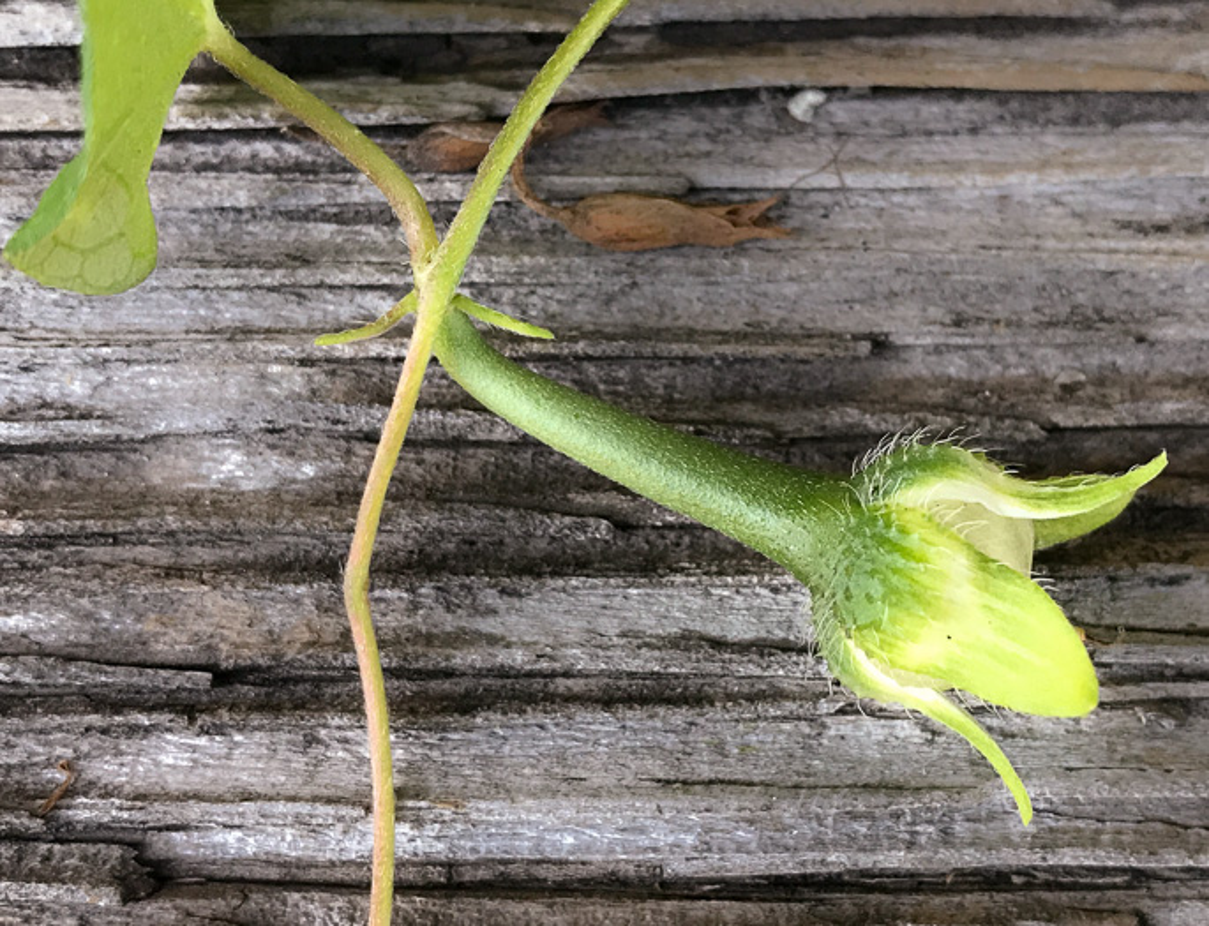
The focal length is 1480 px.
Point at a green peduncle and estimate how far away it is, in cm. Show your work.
Pixel: (652, 454)
Opposite edges: (436, 351), (825, 535)
Span in the image = √((825 − 436)² + (535 − 351)²) = 430 px
Physical span ≈ 2.3 cm
Distance from the camera = focal length × physical span / span in the image = 1480 × 2.3 / 430 = 7.9 cm
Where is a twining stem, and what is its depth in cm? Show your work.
Pixel: (366, 619)
Opposite edges: (371, 921), (419, 318)
Span in the image = √((419 − 371)² + (921 − 318)²) = 605 px
Physical span ≈ 3.2 cm
Distance from the camera = focal length × physical span / span in the image = 1480 × 3.2 / 605 = 7.8 cm
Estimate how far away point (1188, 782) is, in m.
0.088
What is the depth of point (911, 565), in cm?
7.4
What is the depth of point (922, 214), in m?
0.090
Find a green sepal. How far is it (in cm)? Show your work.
Pixel: (1005, 489)
Opposite edges: (863, 471), (1128, 503)
Span in the image = √((1128 − 863)² + (503 − 471)²) = 267 px
Physical span ≈ 1.4 cm
Distance from the camera = focal length × physical span / span in the image = 1480 × 1.4 / 267 = 7.8 cm
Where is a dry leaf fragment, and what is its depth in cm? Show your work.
Pixel: (653, 219)
Opposite edges: (519, 198), (791, 233)
Span in the image = √((791 − 519)² + (233 − 198)²) = 274 px
Physical span ≈ 1.6 cm
Distance from the camera = focal length × physical span / span in the image = 1480 × 1.6 / 274 = 8.6 cm
